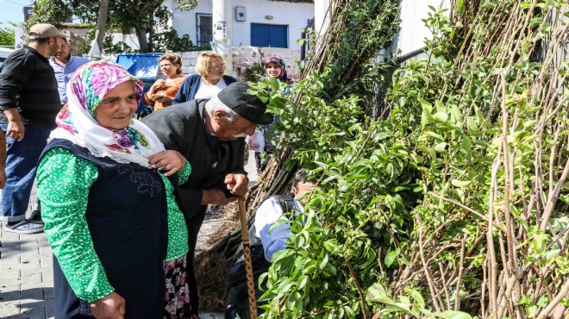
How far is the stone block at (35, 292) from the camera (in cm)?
432.4
